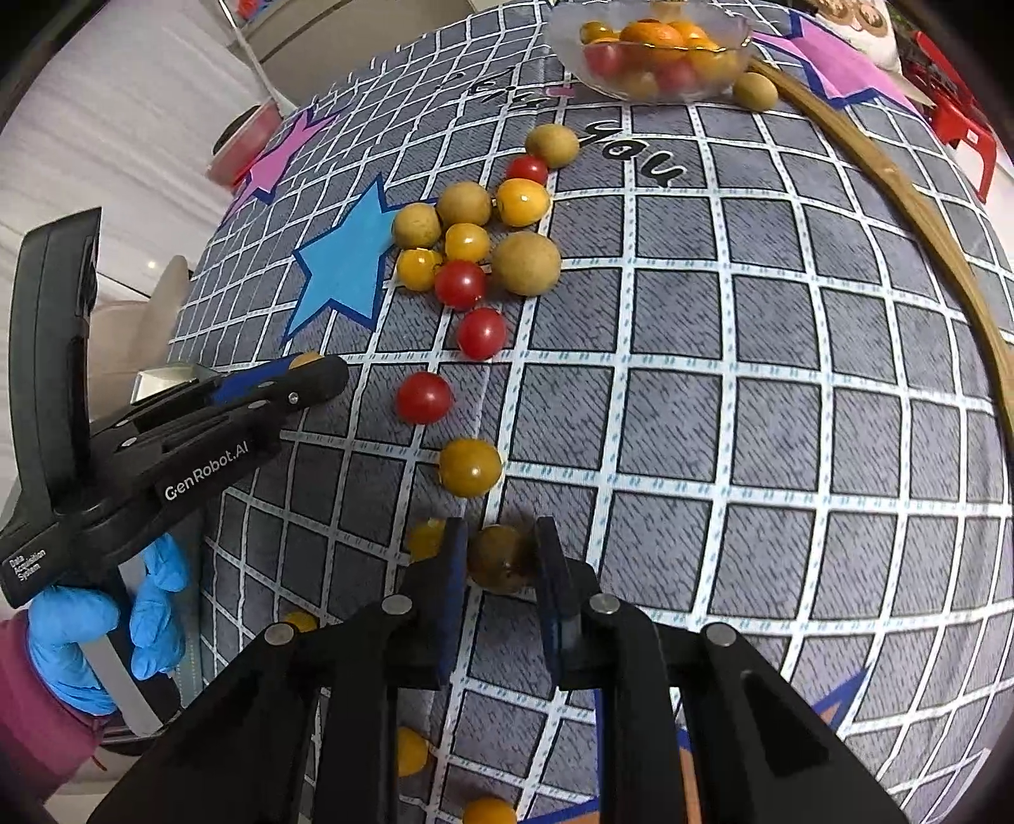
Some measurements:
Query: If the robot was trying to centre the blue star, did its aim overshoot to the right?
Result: yes
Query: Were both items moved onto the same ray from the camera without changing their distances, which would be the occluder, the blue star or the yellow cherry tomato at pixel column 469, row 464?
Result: the yellow cherry tomato
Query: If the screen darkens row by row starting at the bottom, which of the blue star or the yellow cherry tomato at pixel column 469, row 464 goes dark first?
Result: the yellow cherry tomato
